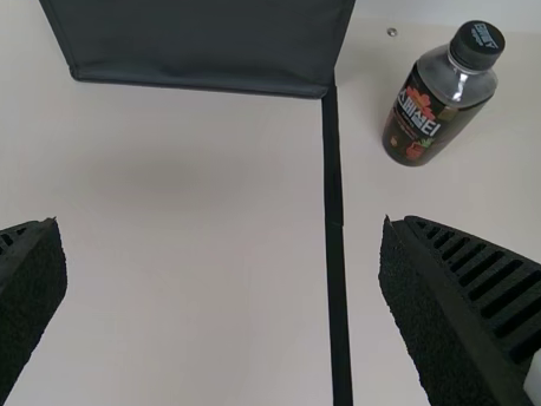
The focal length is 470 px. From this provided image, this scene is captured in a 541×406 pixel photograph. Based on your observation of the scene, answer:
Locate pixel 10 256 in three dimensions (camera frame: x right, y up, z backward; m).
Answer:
(-0.053, -0.011, -0.091)

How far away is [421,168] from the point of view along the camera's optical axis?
0.513 meters

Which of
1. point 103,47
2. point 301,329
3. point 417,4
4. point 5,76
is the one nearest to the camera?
point 301,329

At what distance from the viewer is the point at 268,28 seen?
1.482 feet

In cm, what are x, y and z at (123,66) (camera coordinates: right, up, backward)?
(-16.3, 15.1, -50.8)

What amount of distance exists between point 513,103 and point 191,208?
40.4 centimetres

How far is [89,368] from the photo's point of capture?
0.395 metres

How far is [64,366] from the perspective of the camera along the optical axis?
39.3 cm

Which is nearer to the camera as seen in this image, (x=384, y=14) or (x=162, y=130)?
(x=162, y=130)

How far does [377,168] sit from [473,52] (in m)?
0.165

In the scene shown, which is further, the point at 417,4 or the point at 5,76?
the point at 417,4

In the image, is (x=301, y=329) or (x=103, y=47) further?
(x=103, y=47)

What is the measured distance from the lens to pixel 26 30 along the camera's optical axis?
0.541 m

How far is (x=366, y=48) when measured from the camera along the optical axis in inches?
22.73

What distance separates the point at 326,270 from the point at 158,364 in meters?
0.177

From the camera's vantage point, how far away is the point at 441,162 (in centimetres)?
51.8

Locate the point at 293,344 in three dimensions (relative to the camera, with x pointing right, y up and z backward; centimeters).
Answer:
(2.1, -12.8, -42.1)

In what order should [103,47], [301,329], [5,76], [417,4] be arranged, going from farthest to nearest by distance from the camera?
1. [417,4]
2. [5,76]
3. [103,47]
4. [301,329]

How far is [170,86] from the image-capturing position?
524 mm

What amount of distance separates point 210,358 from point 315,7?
0.332 m

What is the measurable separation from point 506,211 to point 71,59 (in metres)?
0.496

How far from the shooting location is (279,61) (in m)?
0.492

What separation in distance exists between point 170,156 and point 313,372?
10.14 inches
